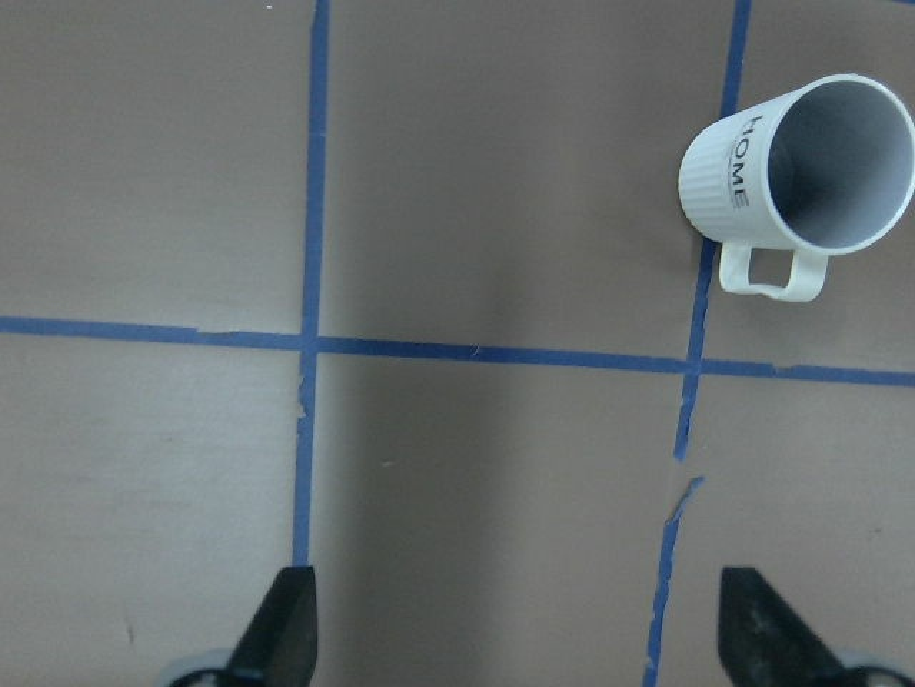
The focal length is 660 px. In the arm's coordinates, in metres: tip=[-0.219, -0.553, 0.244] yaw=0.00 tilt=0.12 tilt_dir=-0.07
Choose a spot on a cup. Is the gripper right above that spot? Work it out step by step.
Cup: pixel (805, 172)
Spot straight below the gripper: (436, 391)
Offset right in the image ≈ 0.224 m
Offset up in the image ≈ 0.128 m
Image right, in the arm's axes = (cos(yaw), sin(yaw)) = (cos(0.00), sin(0.00)) = (1.000, 0.000)
Image up, in the arm's axes = (-sin(yaw), cos(yaw)) = (0.000, 1.000)
Move = offset right · image right + offset up · image up = 0.224 · (1.000, 0.000) + 0.128 · (0.000, 1.000) = (0.224, 0.128) m
Target = tip + move = (-0.219, -0.553) + (0.224, 0.128) = (0.005, -0.425) m
Distance to move = √(0.224² + 0.128²) = 0.258 m
Lined up (within 0.02 m)? 0.258 ≥ 0.02, so no
